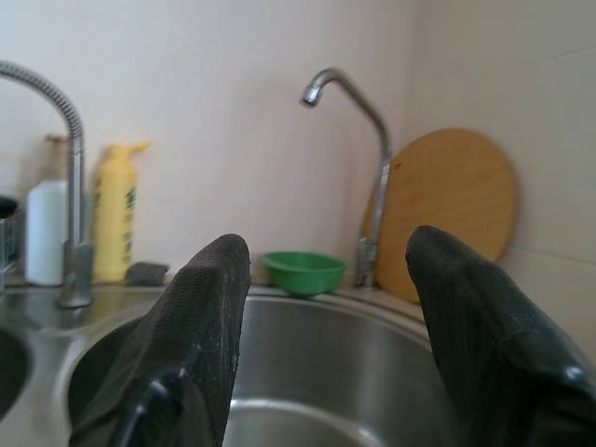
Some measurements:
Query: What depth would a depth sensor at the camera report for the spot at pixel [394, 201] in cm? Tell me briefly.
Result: The camera is 69.5 centimeters from the spot at pixel [394, 201].
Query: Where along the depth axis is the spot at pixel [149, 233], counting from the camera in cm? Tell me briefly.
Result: The spot at pixel [149, 233] sits about 58.5 centimeters away.
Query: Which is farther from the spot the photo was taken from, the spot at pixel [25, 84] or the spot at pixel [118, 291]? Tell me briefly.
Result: The spot at pixel [118, 291] is the farther one.
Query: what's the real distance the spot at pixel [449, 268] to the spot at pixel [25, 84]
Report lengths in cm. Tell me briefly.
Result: I get 47.7 centimeters.
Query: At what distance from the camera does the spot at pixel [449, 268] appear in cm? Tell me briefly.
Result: Somewhere near 7.7 centimeters.
